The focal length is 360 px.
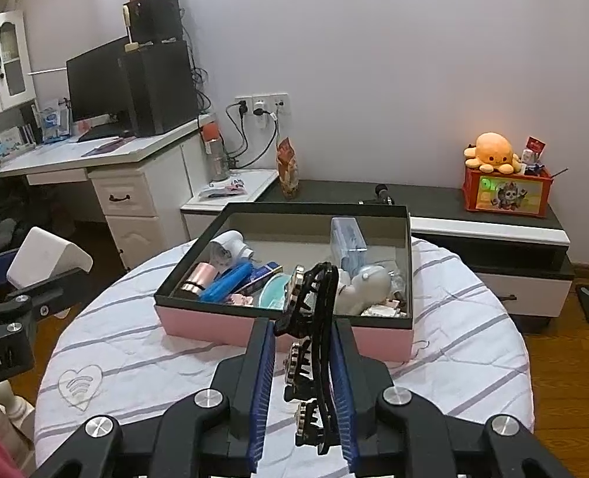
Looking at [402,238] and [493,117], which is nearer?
[402,238]

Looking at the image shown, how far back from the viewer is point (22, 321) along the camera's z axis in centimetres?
12.2

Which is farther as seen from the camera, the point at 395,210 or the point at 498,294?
the point at 498,294

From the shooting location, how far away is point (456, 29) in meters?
1.076

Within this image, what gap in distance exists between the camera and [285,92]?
1421 mm

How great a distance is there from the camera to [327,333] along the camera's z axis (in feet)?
0.376

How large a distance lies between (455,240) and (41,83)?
2.587 meters

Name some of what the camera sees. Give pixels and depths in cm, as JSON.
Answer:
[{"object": "black hair clip", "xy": [312, 354], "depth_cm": 11.3}, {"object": "white striped cloth", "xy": [189, 366], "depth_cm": 35.9}, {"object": "pink storage box", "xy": [218, 326], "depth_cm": 37.3}, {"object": "low dark cabinet", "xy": [482, 214], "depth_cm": 117.5}, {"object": "orange toy crate", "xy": [505, 191], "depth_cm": 112.0}]

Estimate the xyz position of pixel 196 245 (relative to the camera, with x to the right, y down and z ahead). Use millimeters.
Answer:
(-132, 9, 474)

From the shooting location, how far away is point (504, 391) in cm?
27.7

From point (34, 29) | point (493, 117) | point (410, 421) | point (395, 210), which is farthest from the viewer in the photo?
point (34, 29)

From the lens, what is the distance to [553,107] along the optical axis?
1.079 metres

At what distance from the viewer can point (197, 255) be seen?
474 mm

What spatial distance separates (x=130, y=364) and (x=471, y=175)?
118.2 centimetres

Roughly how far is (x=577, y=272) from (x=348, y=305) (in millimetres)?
1612

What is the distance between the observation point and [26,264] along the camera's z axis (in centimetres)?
16.4

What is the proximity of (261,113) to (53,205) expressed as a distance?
1.810m

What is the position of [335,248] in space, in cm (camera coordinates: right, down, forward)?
(5.1, 1.1, 45.3)
